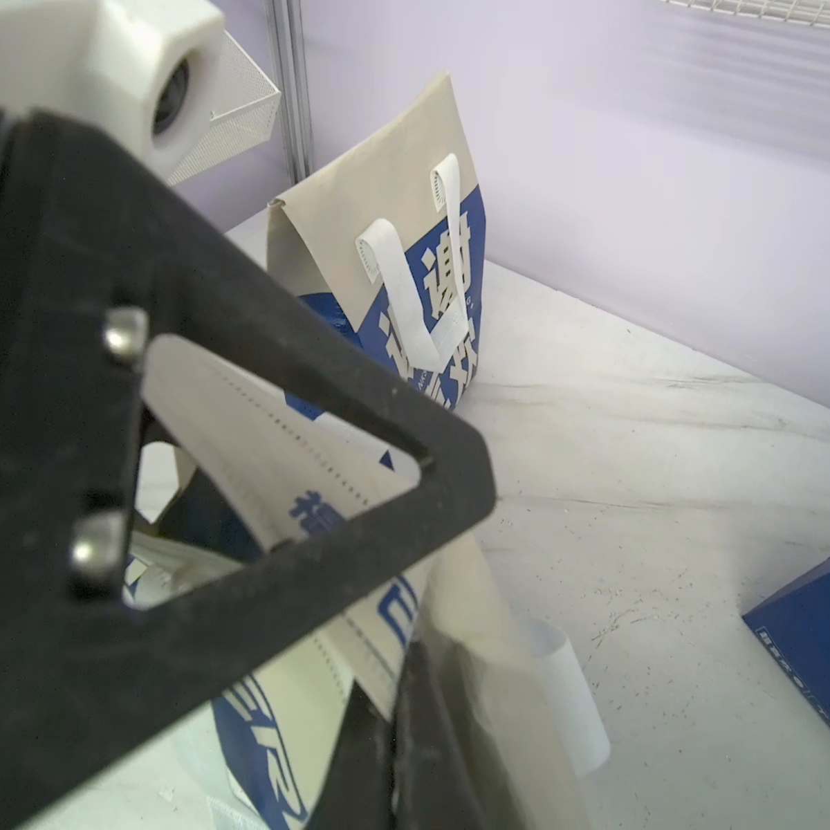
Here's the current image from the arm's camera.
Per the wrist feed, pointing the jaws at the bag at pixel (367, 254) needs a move up.
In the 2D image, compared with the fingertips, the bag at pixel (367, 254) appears higher.
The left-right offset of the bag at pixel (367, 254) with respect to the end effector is 0.016 metres left.
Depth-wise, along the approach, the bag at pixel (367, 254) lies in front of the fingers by 0.232 metres.
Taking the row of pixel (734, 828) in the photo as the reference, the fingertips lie above it.
